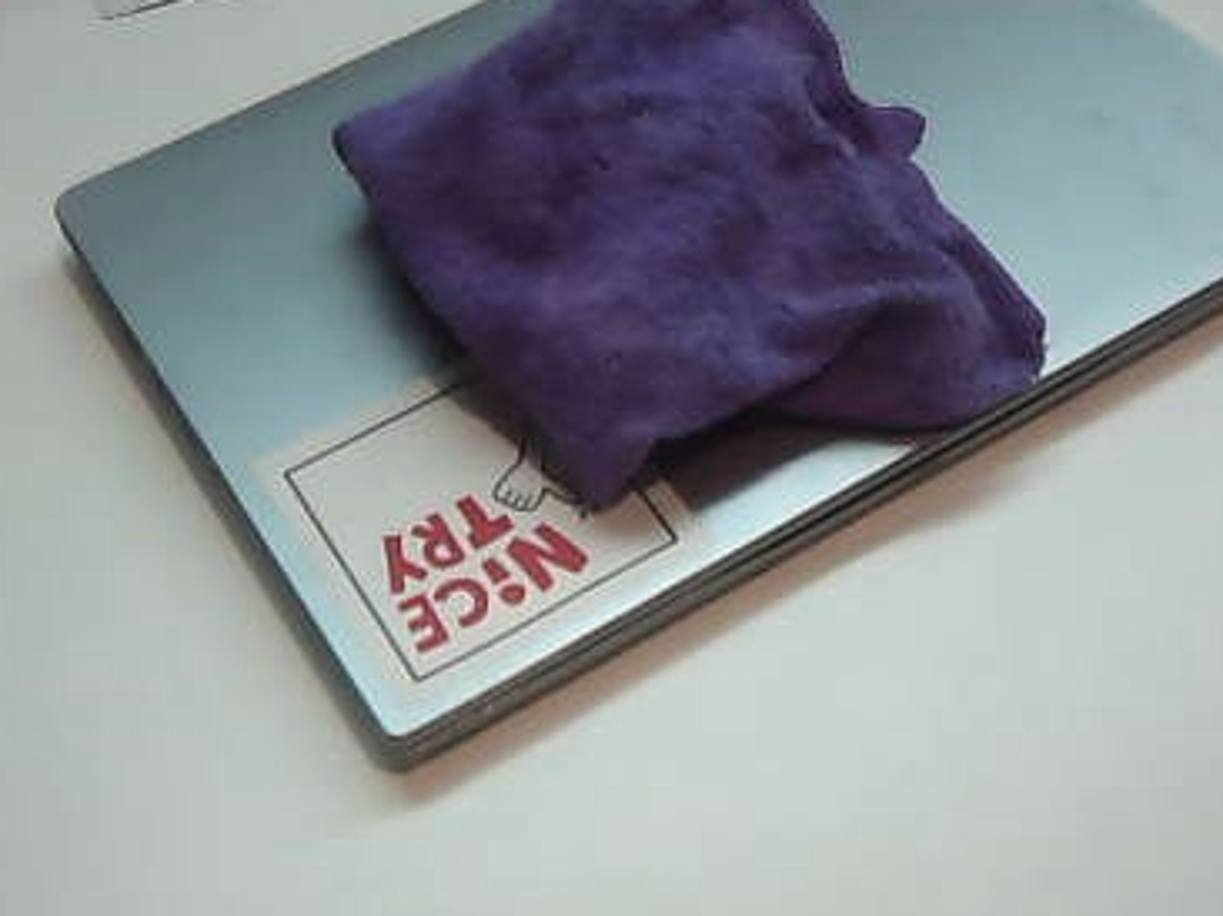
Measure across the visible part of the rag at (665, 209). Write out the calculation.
Physical size: about 13.4 cm
Edges: (521, 29), (841, 429)
Size in the image = sqrt((841 - 521)^2 + (429 - 29)^2) = 512 px
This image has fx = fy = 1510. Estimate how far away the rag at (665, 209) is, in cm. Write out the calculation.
Distance from the camera = focal length * physical size / size in the image = 1510 * 13.4 / 512 = 39.5 cm
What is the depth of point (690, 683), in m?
0.39
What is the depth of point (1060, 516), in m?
0.40
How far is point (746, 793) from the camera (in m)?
0.37
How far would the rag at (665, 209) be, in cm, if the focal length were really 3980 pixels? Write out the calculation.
Distance from the camera = focal length * physical size / size in the image = 3980 * 13.4 / 512 = 104.2 cm
